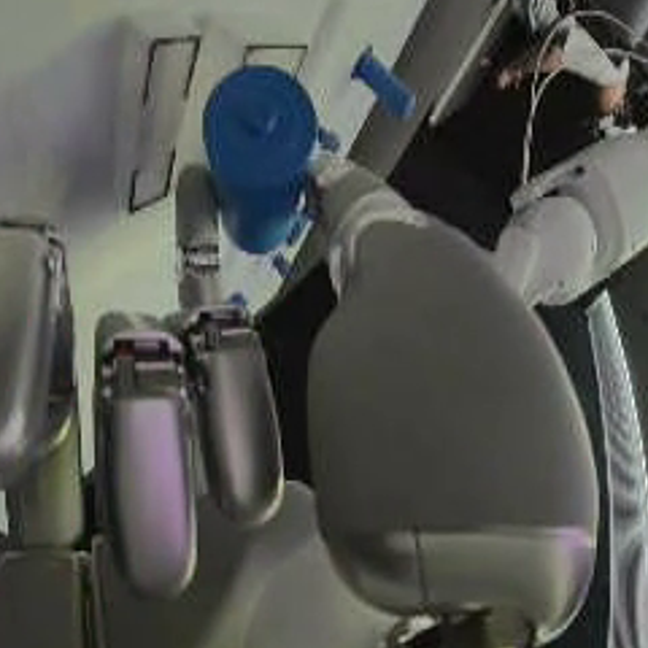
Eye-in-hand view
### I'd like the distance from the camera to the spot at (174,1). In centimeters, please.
8.5cm, roughly.

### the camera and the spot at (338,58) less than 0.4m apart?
yep

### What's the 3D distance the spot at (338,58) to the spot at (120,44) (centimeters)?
Roughly 14.8cm.

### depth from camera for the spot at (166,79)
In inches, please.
The camera is 3.5in from the spot at (166,79).

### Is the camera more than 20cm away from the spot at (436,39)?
yep

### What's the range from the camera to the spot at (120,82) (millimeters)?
88mm from the camera.

